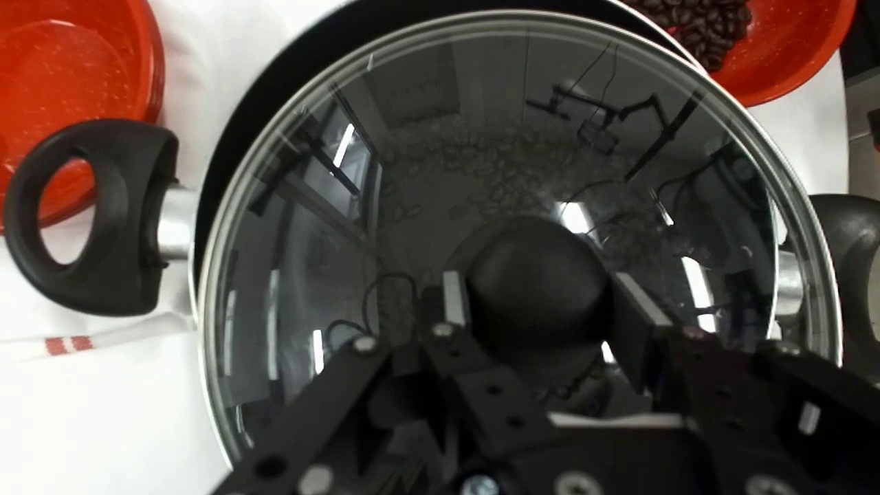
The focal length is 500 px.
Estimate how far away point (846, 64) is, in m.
0.452
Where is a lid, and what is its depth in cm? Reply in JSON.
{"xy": [509, 185], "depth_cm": 22.1}
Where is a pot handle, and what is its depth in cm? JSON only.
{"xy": [131, 220], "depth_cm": 21.2}
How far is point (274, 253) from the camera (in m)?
0.215
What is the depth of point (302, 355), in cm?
20.9
